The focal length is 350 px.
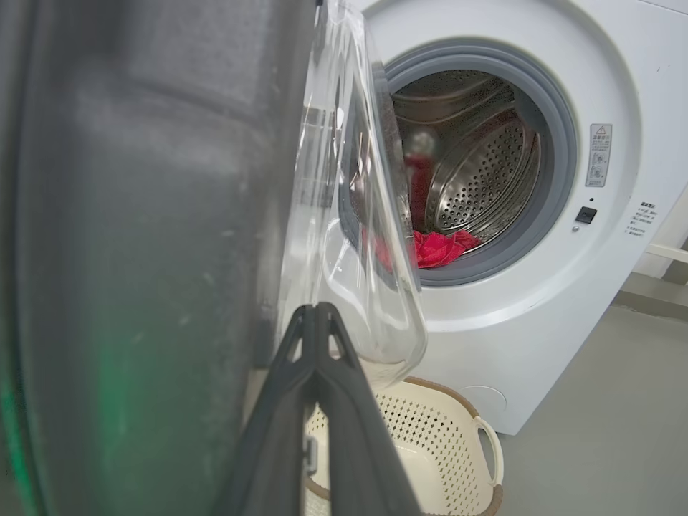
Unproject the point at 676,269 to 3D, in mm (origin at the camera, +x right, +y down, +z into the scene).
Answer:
(1297, 44, 1400)

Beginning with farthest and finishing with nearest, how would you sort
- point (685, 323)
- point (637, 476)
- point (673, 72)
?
point (685, 323) > point (637, 476) > point (673, 72)

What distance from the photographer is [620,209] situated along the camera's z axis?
478 millimetres

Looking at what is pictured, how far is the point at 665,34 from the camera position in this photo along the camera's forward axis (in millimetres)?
381

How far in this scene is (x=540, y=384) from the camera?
0.62 m

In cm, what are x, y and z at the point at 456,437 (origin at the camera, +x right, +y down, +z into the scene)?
(18.1, 28.9, 58.3)

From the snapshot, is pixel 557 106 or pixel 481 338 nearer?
pixel 557 106

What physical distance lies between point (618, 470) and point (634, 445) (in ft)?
0.34

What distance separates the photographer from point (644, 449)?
0.75 meters

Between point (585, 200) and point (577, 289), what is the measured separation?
133 millimetres

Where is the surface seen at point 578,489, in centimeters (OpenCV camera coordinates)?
(41.4, 40.9, 63.6)

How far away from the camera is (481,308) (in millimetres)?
581

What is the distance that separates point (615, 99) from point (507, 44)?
5.89 inches

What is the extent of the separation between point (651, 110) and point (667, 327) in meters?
1.21

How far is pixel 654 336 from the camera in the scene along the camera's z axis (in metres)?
1.18

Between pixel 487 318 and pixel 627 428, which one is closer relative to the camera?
pixel 487 318

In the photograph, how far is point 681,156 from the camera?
1.425ft

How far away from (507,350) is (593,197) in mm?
267

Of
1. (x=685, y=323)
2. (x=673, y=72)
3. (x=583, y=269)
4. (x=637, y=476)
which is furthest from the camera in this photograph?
(x=685, y=323)

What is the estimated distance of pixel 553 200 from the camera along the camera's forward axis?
0.49m

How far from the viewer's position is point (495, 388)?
63.4 cm

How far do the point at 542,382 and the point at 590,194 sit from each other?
0.32 metres

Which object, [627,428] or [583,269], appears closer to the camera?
[583,269]
